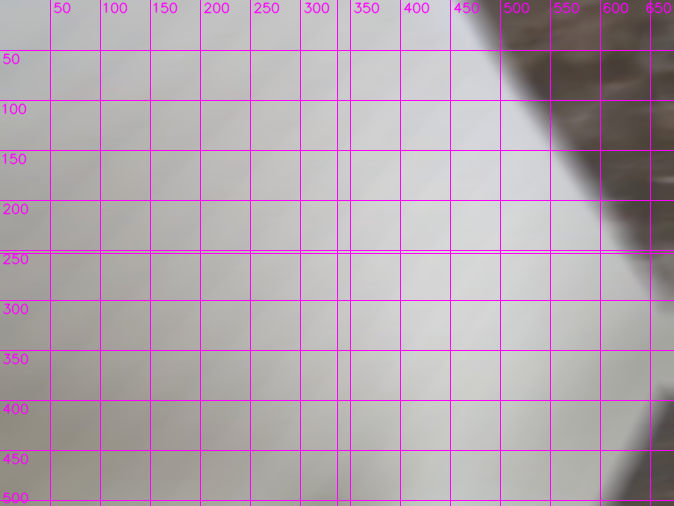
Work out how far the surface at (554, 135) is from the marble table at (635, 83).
3.5 centimeters.
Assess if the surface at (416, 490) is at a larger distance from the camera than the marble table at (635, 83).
Nope.
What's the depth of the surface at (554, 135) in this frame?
16.6 centimeters.
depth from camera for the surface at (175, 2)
12.5 centimeters.
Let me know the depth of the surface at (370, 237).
13.7 centimeters.
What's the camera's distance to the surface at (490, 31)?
16.1 centimeters.
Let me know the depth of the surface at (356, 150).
13.9 centimeters.
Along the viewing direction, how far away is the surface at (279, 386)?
12.3 centimeters.
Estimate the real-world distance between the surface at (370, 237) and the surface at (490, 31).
5.9 centimeters.
